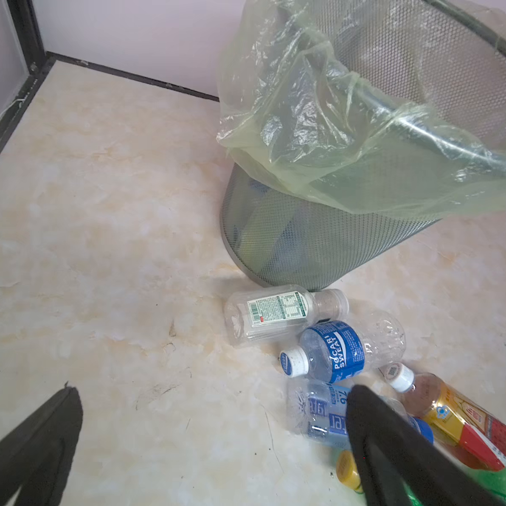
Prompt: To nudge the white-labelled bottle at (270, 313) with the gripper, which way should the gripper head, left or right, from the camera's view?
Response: right

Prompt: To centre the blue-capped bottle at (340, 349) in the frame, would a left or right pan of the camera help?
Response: right

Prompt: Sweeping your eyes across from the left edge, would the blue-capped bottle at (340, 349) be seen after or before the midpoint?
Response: after

